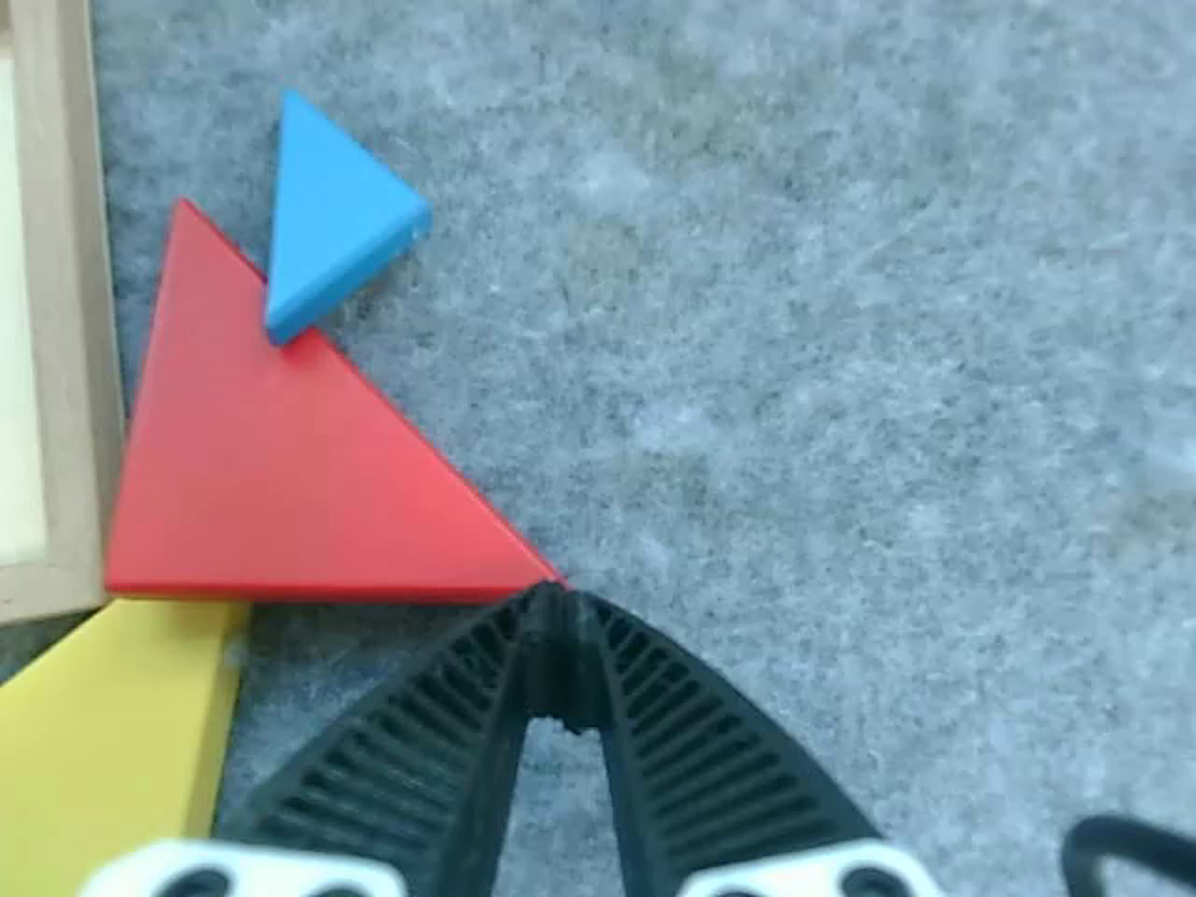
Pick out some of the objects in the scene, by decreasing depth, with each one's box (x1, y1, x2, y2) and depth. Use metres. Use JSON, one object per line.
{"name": "wooden tray", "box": [0, 0, 123, 624], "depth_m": 0.141}
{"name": "blue triangle block", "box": [265, 92, 432, 344], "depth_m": 0.135}
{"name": "yellow block", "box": [0, 600, 247, 897], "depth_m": 0.127}
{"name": "red triangle block", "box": [107, 202, 559, 602], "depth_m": 0.127}

